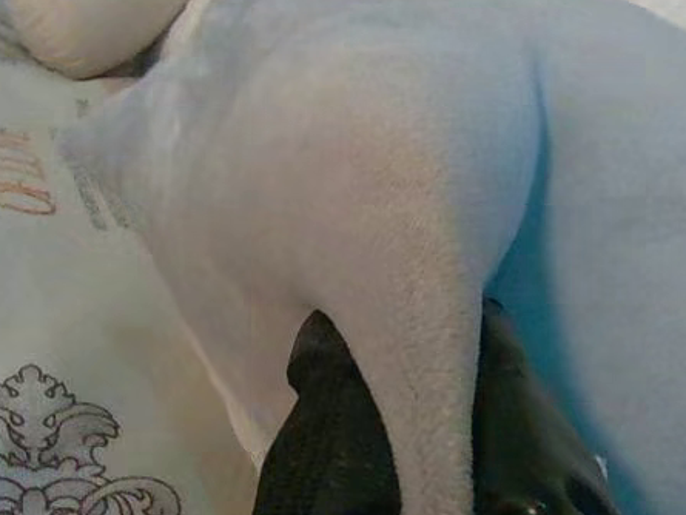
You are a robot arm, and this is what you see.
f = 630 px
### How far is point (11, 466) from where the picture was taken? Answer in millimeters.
about 229 millimeters

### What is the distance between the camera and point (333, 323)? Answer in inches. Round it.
about 3 inches

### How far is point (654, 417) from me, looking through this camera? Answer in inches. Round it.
about 4 inches

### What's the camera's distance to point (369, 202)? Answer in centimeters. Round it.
about 8 centimeters

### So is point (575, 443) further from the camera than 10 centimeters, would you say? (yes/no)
no

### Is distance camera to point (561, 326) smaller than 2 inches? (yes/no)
no

